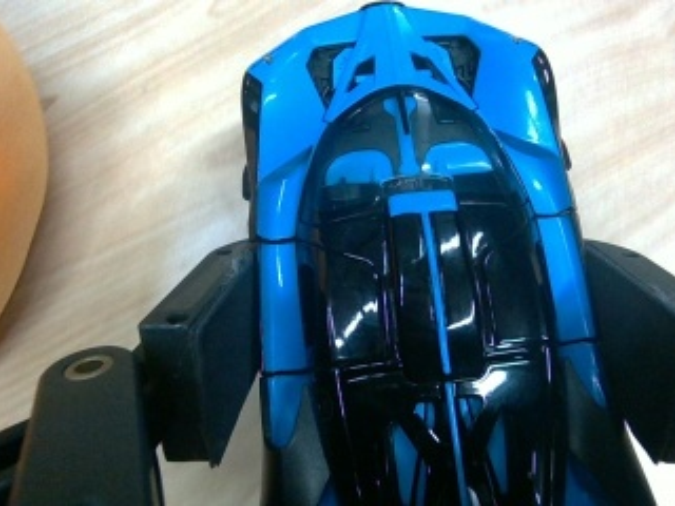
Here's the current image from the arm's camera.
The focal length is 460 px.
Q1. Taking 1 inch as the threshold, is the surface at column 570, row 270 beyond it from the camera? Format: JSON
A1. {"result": true}

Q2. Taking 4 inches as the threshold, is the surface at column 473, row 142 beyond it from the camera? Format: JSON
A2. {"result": false}

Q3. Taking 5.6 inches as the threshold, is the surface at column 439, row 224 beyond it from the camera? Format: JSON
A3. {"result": false}

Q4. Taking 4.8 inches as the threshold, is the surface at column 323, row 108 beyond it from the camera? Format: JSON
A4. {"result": false}

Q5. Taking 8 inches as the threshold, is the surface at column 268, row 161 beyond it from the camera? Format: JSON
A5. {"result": false}

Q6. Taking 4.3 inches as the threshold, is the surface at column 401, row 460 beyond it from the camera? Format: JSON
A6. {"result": false}

